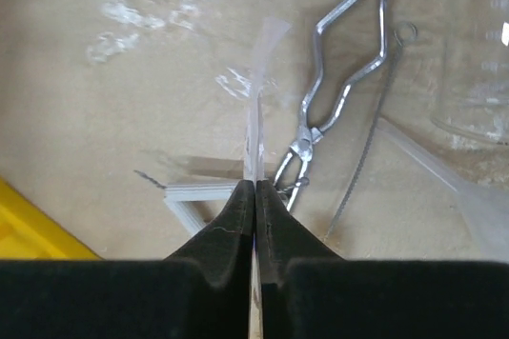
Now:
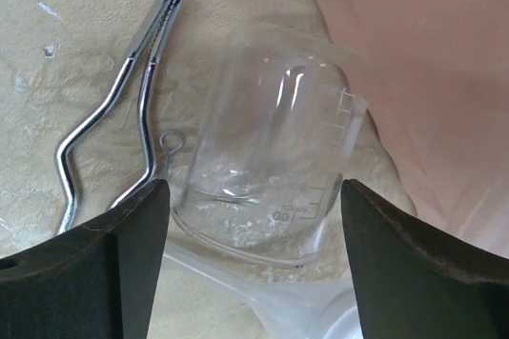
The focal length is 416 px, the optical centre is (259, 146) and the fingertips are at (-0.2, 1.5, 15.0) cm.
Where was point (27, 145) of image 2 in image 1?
[296, 25]
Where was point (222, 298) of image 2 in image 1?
[436, 192]
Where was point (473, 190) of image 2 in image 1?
out of view
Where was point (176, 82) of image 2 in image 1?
out of view
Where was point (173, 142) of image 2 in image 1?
[406, 34]
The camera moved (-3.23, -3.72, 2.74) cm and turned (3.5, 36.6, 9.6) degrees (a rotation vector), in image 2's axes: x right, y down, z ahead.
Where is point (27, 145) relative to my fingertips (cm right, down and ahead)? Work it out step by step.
Same point in image 1: (296, 25)
Lens distortion: small
Corrected for the turn = (296, 25) rotated by (-3.5, -36.6, -9.6) degrees = (-17, 54)
Disparity in y = 54 - 145 = -91 px
Pixels from centre = 54 - 146 = -92 px
Depth = (focal length × move down - pixels from centre × move ahead) / disparity = (416 × (-3.72) - (-92) × 2.74) / (-91) = (-1547.52 - (-252.08)) / (-91) = -1295.44 / (-91) = 14.2 cm
Right of the camera = (x - centre x) × depth / focal length = (27 - 259) × 14.2 / 416 = -7.9 cm
Down from the camera = (y - centre y) × depth / focal length = (145 - 146) × 14.2 / 416 = 0.0 cm
Offset = (right, down, depth) - fingertips = (-7.9, 0.0, 14.2) - (-0.2, 1.5, 15.0) = (-7.7, -1.5, -0.8) cm
Between the fingers? no
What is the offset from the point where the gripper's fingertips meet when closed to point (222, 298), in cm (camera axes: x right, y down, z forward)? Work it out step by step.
Same point in image 1: (436, 192)
Lens distortion: small
Corrected for the turn = (436, 192) rotated by (-3.5, -36.6, -9.6) degrees = (167, 209)
Disparity in y = 209 - 298 = -89 px
Pixels from centre = 209 - 146 = 63 px
Depth = (focal length × move down - pixels from centre × move ahead) / disparity = (416 × (-3.72) - 63 × 2.74) / (-89) = (-1547.52 - 172.62) / (-89) = -1720.14 / (-89) = 19.3 cm
Right of the camera = (x - centre x) × depth / focal length = (222 - 259) × 19.3 / 416 = -1.7 cm
Down from the camera = (y - centre y) × depth / focal length = (298 - 146) × 19.3 / 416 = 7.1 cm
Offset = (right, down, depth) - fingertips = (-1.7, 7.1, 19.3) - (-0.2, 1.5, 15.0) = (-1.5, 5.6, 4.3) cm
Between the fingers? no
